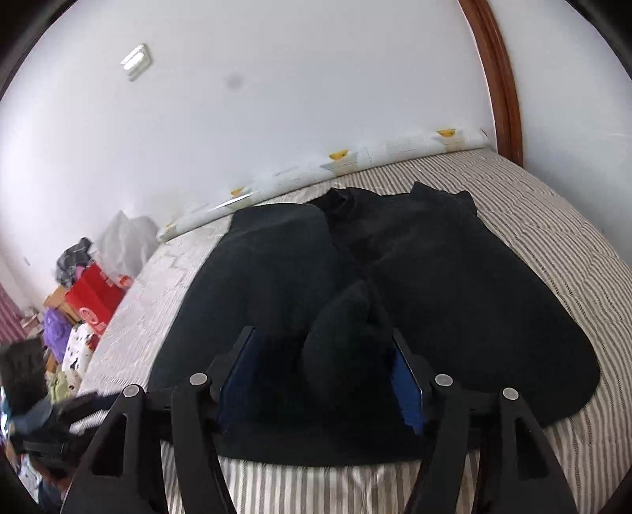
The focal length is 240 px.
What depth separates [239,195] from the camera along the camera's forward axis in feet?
1.781

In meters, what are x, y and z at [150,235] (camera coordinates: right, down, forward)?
(-0.547, -0.105, 0.642)

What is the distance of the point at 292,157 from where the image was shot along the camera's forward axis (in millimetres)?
523

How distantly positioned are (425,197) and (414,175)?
0.167m

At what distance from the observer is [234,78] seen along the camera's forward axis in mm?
400

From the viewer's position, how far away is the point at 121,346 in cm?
29.1

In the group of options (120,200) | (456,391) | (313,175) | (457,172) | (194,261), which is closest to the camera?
(456,391)

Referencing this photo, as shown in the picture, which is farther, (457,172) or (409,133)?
(409,133)

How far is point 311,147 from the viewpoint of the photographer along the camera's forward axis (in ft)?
1.665

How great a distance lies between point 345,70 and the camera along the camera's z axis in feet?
1.291

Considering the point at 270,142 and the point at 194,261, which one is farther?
the point at 270,142

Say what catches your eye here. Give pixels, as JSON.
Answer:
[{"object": "striped mattress", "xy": [553, 245]}, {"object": "black garment", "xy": [415, 277]}, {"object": "red bag", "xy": [95, 301]}]

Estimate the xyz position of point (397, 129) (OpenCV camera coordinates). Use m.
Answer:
(0.172, -0.309, 0.466)

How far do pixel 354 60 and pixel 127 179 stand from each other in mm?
711

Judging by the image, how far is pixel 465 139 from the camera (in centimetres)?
41.0

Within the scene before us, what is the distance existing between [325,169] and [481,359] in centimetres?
45.5

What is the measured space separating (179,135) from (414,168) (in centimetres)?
56.5

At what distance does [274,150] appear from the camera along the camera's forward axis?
20.28 inches
